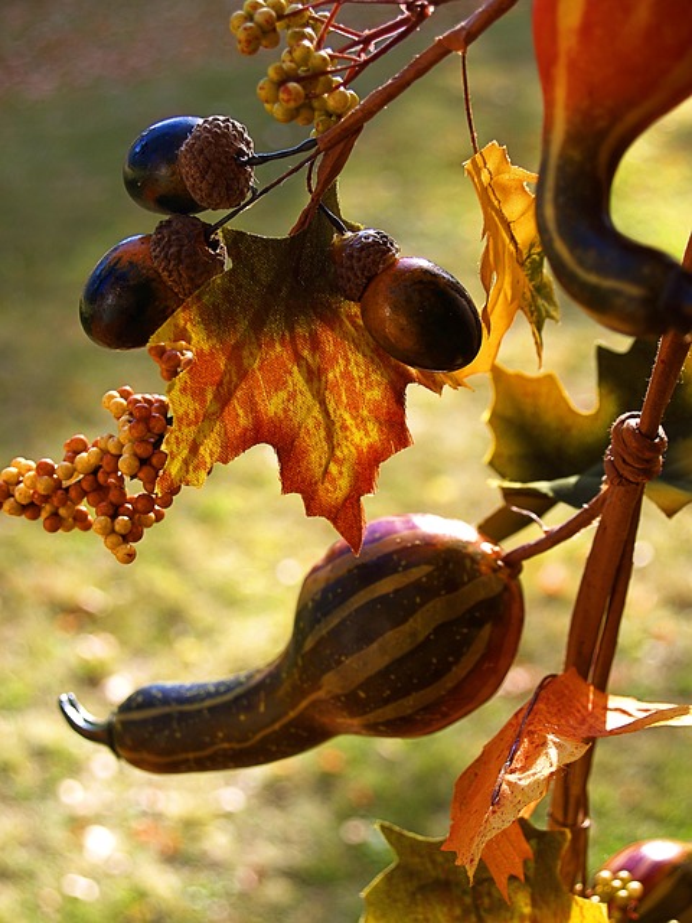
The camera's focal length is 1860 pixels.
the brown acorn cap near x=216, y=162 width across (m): 0.017
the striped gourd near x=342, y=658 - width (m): 0.043
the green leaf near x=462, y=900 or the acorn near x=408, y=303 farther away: green leaf
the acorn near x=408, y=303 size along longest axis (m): 0.035
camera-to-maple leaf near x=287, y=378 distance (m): 0.367
